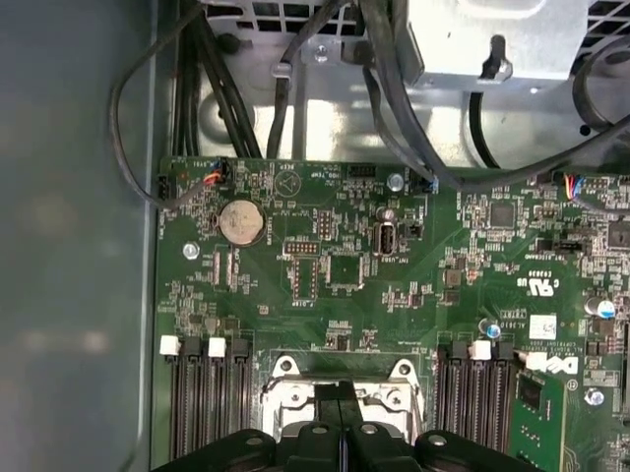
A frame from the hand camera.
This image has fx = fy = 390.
the spot at x=245, y=210 further than 8 centimeters from cam
a) Yes b) No
-> a
The spot at x=509, y=383 is how far from the camera?
a) 25.4 centimeters b) 17.8 centimeters c) 36.3 centimeters d) 12.5 centimeters
-> b
distance camera the spot at x=37, y=215
a) 4.8 centimeters b) 7.1 centimeters c) 3.3 centimeters d) 10.3 centimeters
-> d
Estimate the true distance between the spot at x=430, y=344 and the spot at x=494, y=121.
a) 21.5 centimeters b) 11.7 centimeters
-> b
depth of the spot at x=494, y=121
a) 28.3 centimeters b) 19.8 centimeters c) 13.9 centimeters
-> b
